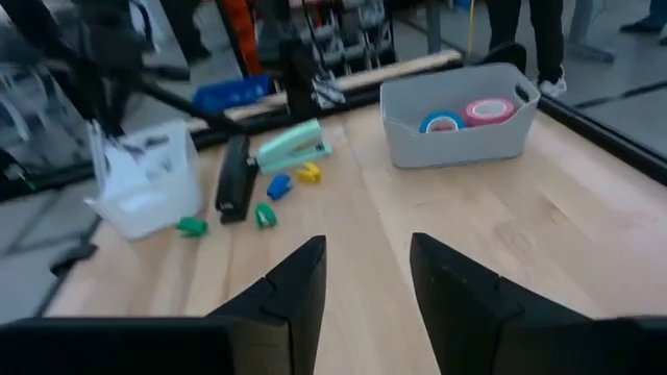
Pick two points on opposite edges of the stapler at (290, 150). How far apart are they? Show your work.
Actual size: about 11.0 cm
Edges: (259, 166), (321, 136)
Size in the image = sqrt((321 - 259)^2 + (166 - 136)^2) = 69 px
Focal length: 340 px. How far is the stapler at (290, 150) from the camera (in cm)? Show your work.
Distance from the camera = focal length * actual size / size in the image = 340 * 11.0 / 69 = 54.2 cm
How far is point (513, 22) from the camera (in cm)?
192.7
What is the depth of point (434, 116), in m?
0.476
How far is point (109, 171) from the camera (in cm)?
57.5
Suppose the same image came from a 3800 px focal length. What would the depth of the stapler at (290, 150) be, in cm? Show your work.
Distance from the camera = focal length * actual size / size in the image = 3800 * 11.0 / 69 = 605.8 cm
